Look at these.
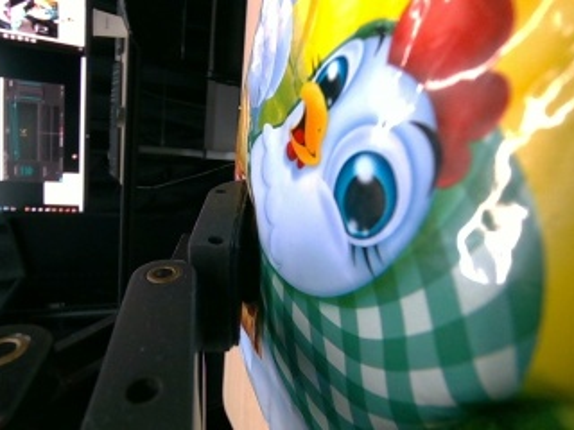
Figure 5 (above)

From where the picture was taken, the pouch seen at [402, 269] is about 5.6 cm away.
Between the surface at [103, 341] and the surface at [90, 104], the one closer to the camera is the surface at [103, 341].
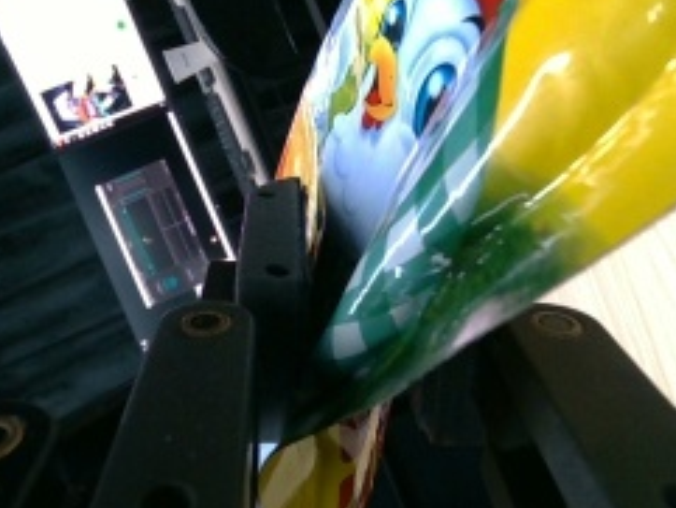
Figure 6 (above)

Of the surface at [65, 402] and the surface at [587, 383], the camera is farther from the surface at [65, 402].
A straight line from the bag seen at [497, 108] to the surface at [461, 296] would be 2.0 cm long.
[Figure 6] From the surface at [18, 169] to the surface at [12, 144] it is 8.9 cm.
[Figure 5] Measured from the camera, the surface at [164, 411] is 5.3 cm away.
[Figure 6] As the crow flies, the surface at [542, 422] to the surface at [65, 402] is 241.9 cm.
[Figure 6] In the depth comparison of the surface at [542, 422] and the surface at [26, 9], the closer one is the surface at [542, 422].
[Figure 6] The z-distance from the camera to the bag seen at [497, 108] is 5.8 cm.
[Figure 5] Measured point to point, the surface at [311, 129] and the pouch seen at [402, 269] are 3.1 cm apart.
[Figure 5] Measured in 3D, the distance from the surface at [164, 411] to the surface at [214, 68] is 119.7 cm.
